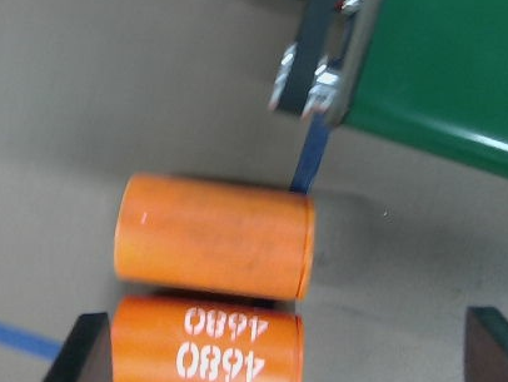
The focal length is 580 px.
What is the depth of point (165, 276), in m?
0.25
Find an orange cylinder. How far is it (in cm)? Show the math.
Position in the image: (240, 239)
Edges: (118, 224), (311, 249)
Size in the image = √((311 − 118)² + (249 − 224)²) = 195 px
True size ≈ 8.4 cm
Distance = focal length × true size / size in the image = 580 × 8.4 / 195 = 25.0 cm
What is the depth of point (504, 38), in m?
0.23
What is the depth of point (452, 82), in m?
0.23
